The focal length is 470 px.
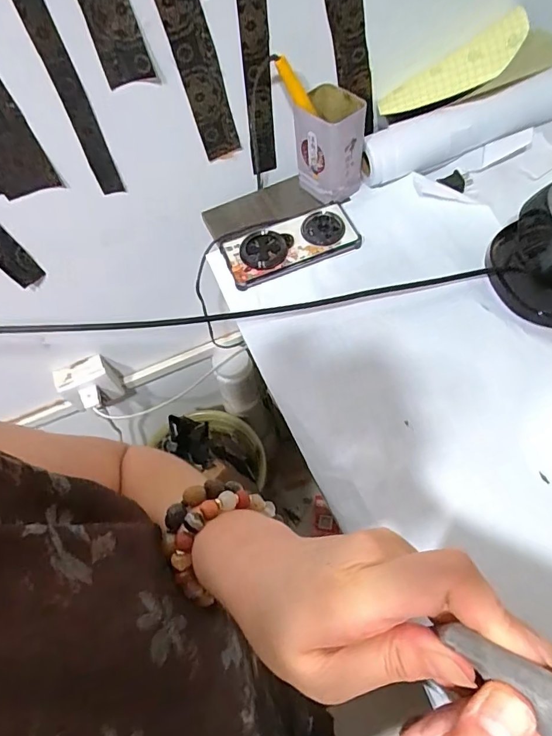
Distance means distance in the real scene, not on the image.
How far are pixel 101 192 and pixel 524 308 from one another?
528 mm

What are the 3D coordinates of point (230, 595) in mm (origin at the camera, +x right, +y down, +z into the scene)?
(-22, 113, 227)

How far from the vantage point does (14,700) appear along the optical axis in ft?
0.569

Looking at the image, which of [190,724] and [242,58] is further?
[242,58]

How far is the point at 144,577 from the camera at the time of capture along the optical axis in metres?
0.253

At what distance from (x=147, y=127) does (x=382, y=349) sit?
1.239 ft

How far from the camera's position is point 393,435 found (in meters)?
0.464

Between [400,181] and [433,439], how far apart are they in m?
0.360

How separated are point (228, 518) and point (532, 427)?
0.326 m

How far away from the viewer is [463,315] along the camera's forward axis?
0.520 m

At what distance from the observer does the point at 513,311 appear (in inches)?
20.60

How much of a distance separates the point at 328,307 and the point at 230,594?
376 millimetres

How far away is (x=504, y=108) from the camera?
0.615 metres

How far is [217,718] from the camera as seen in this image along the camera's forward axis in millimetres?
245

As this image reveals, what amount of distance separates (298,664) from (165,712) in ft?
0.295

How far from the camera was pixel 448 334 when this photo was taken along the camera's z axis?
514 millimetres

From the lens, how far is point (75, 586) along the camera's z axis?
226mm

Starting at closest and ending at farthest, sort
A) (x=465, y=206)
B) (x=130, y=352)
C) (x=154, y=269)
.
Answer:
1. (x=465, y=206)
2. (x=154, y=269)
3. (x=130, y=352)

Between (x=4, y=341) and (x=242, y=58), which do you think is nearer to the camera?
(x=242, y=58)

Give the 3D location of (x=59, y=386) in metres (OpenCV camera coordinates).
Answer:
(-0.369, 0.032, 0.808)

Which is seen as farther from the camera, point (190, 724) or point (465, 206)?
point (465, 206)

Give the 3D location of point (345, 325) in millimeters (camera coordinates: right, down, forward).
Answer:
(81, -48, 541)

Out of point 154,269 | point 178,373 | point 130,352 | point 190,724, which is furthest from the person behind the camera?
point 178,373
